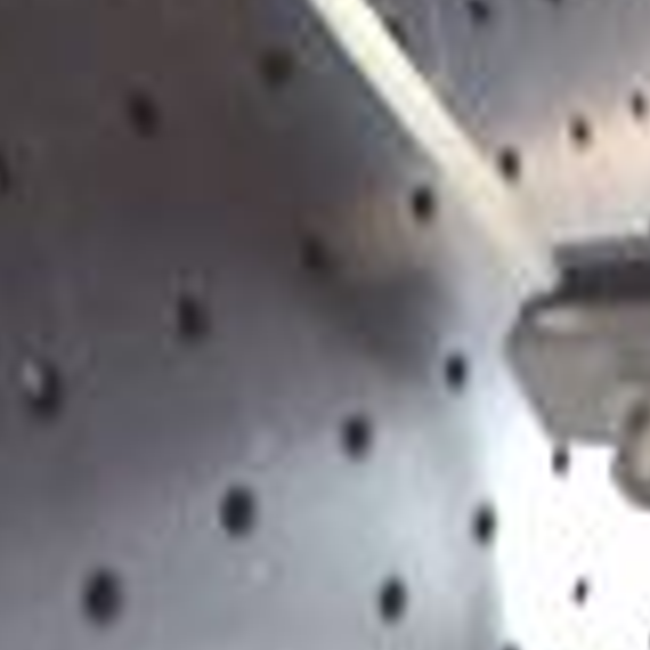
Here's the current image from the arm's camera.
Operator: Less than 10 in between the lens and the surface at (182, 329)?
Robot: yes
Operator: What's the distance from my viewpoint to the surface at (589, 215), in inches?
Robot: 7.3
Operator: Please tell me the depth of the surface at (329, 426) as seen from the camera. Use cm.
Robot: 14.6
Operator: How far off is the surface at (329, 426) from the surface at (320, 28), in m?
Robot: 0.052
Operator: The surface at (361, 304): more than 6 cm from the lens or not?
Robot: yes
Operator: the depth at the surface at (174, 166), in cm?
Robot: 12.9
